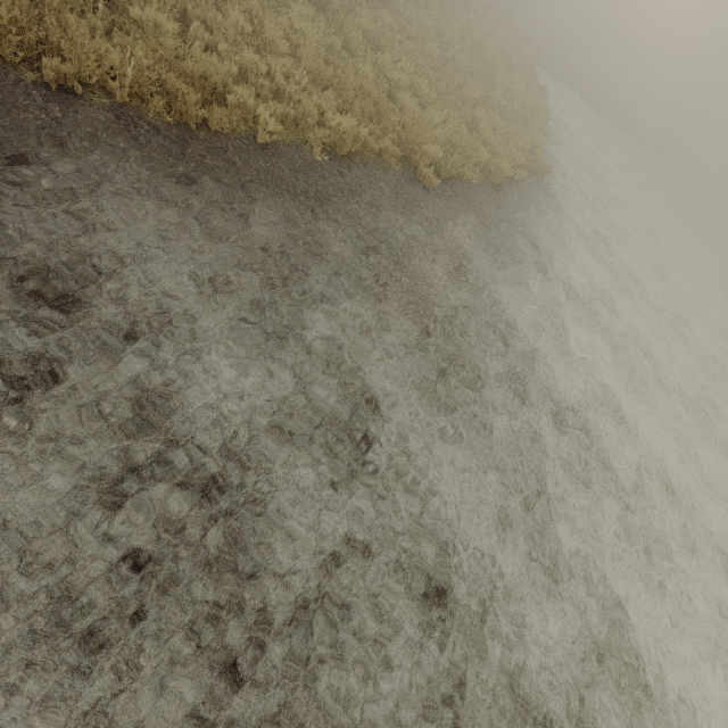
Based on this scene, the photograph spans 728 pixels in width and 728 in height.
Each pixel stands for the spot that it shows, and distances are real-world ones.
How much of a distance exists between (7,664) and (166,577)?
99 cm

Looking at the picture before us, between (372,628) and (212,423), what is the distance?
2.66 meters

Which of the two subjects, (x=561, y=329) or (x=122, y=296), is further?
(x=561, y=329)

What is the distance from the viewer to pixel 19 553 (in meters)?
2.71

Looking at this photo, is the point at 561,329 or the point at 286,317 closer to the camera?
the point at 286,317

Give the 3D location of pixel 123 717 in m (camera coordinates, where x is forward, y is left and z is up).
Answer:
(2.59, 1.71, -2.52)

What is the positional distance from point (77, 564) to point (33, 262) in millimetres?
2920

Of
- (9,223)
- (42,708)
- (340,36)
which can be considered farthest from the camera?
(340,36)

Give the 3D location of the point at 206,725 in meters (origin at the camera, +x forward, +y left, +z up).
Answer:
(2.79, 1.21, -2.76)

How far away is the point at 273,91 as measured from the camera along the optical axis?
707 centimetres

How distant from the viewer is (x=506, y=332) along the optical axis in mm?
7707

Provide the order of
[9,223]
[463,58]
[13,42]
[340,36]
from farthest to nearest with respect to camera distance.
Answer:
1. [463,58]
2. [340,36]
3. [13,42]
4. [9,223]

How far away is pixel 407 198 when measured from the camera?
321 inches

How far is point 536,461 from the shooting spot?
6238 mm

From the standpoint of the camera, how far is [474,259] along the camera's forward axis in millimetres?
8469

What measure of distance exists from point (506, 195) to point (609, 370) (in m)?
6.22

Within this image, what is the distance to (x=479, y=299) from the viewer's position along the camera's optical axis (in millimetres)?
7750

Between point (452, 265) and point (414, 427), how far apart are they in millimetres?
4159

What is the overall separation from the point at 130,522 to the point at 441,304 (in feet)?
18.9

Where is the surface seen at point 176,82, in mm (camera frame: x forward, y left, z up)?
(5109, 2627, 3952)

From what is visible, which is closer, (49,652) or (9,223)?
(49,652)

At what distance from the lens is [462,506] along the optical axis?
16.4 ft

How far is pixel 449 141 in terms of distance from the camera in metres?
10.6
